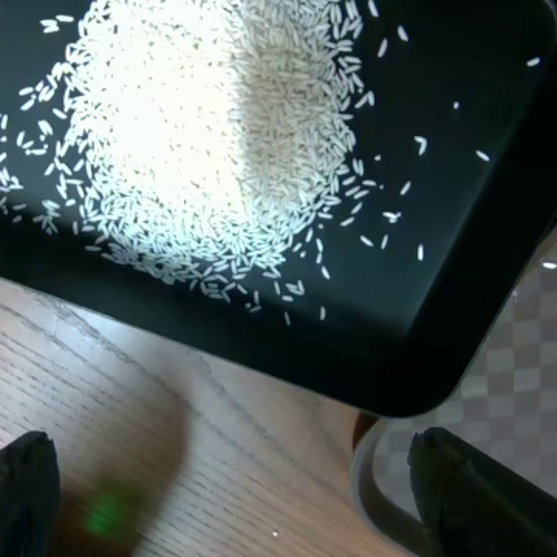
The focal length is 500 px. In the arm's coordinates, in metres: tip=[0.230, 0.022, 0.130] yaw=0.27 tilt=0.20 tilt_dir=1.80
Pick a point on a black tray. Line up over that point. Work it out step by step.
Black tray: pixel (382, 356)
Where the gripper would land: (225, 276)
Error right in the picture ≈ 0.074 m
Error up in the picture ≈ -0.038 m
Picture right, in the arm's axes = (cos(yaw), sin(yaw)) = (cos(0.27), sin(0.27)) = (0.964, 0.267)
Picture up, in the arm's axes = (-sin(yaw), cos(yaw)) = (-0.267, 0.964)
Move = error right · picture right + error up · picture up = 0.074 · (0.964, 0.267) + (-0.038) · (-0.267, 0.964) = (0.081, -0.017) m
Target = tip + move = (0.230, 0.022) + (0.081, -0.017) = (0.311, 0.005) m
Distance to move = √(0.081² + (-0.017)²) = 0.083 m
Lined up already (within 0.02 m)? 0.083 ≥ 0.02, so no
